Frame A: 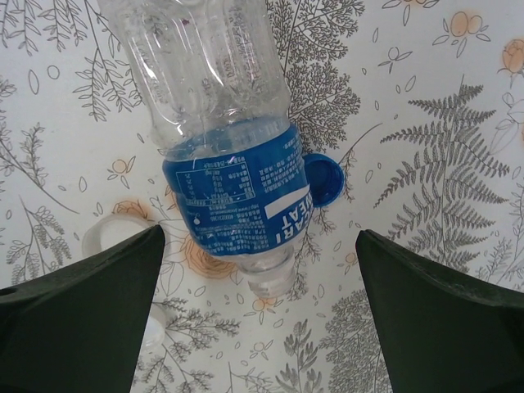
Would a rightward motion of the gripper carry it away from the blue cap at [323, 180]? No
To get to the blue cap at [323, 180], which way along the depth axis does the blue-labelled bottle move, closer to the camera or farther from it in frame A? Farther
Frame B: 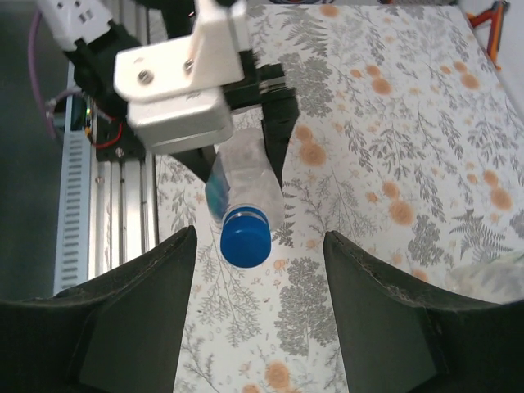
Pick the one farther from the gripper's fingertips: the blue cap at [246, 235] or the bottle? The bottle
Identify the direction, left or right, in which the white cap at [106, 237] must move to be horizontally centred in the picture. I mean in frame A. Right
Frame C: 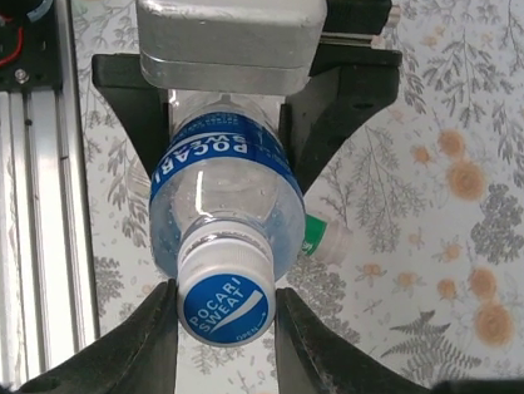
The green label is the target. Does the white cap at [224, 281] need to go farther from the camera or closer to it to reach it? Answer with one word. Farther
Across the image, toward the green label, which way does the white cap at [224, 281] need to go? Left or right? Right
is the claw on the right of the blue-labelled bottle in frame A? Yes
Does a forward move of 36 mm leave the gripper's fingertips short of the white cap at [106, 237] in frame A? No
